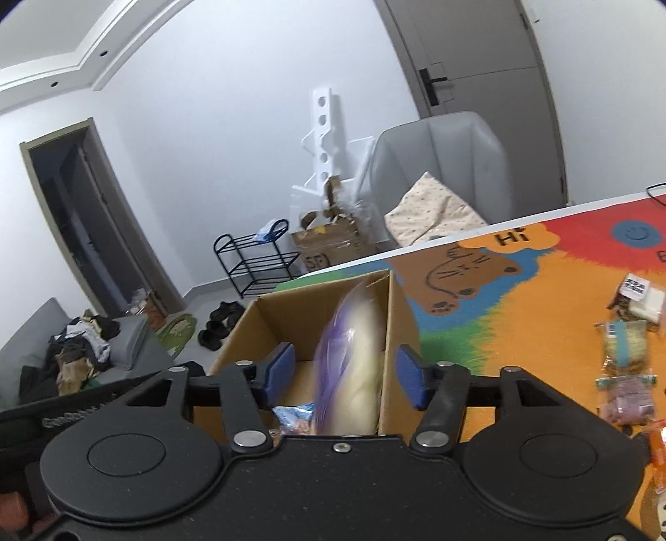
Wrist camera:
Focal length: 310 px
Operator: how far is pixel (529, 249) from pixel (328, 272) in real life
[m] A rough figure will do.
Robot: Estimated: 0.3 m.
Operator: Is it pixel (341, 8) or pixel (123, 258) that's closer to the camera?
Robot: Pixel (341, 8) sits closer.
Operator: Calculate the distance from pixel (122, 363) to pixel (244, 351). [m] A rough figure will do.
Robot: I get 1.4 m.
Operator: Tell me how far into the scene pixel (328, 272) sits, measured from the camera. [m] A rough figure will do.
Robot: That's 0.6 m.
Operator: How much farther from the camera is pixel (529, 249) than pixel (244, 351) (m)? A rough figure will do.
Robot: About 0.1 m further away.
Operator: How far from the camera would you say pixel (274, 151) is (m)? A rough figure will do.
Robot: Somewhere near 1.9 m.
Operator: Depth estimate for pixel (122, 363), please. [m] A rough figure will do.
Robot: 1.2 m.
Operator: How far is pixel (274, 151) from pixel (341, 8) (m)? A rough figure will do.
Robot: I'd say 1.1 m.
